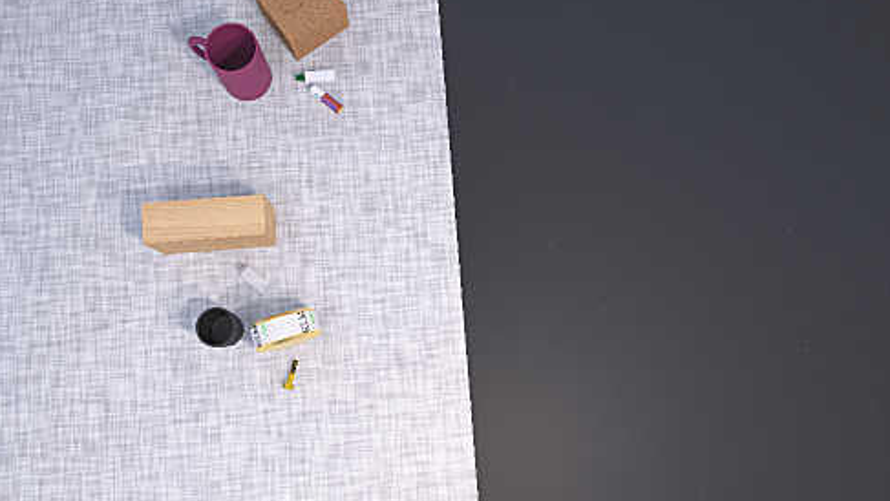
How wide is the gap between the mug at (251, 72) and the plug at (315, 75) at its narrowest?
~34 millimetres
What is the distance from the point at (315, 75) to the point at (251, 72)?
~102 millimetres
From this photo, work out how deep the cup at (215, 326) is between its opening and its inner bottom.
~53 millimetres
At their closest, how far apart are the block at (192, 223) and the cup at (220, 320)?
~82 millimetres
